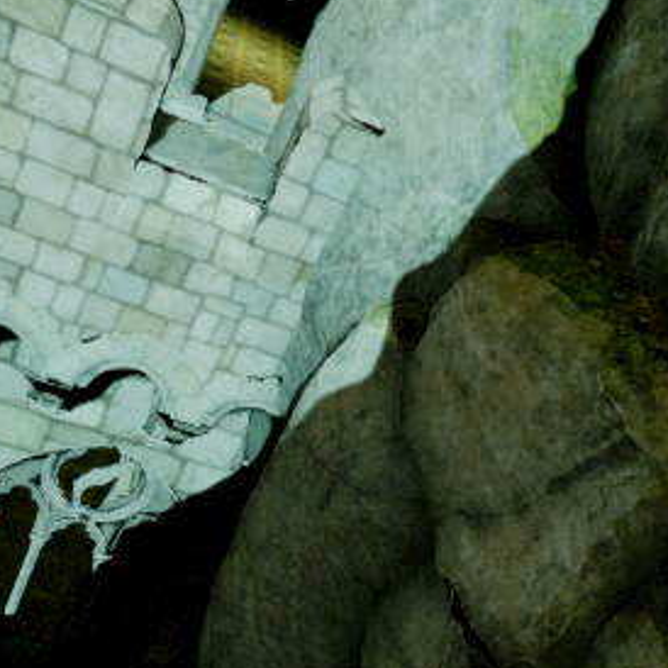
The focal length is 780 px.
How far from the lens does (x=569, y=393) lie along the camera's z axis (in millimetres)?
4587

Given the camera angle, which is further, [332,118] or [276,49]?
[276,49]

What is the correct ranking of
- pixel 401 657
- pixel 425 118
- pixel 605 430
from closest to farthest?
pixel 605 430 → pixel 401 657 → pixel 425 118

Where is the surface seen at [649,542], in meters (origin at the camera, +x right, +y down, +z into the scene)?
(1.67, 1.09, 4.26)

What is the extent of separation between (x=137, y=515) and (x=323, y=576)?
423 centimetres

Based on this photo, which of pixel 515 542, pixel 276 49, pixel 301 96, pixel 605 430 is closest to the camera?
pixel 605 430

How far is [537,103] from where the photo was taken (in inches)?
212

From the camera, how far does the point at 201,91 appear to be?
1387 centimetres

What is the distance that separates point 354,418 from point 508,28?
9.65ft

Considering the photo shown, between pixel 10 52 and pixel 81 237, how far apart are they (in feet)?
5.03

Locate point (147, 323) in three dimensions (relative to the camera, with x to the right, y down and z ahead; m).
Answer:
(-1.64, -0.12, 6.82)

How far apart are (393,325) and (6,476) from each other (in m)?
5.99

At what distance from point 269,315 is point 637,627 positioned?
12.5 ft

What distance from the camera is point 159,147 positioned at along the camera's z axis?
6341 mm

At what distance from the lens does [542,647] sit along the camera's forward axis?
4441 mm

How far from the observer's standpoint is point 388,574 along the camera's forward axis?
5.69 meters

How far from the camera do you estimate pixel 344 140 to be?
19.6 feet

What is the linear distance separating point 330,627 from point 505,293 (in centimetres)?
327

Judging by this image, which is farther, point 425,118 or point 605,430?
point 425,118

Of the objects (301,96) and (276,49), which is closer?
(301,96)

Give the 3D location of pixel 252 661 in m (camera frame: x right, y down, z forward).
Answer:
(-0.77, 3.03, 7.55)

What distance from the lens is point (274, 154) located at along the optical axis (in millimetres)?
6950

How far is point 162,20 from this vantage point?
18.1 feet
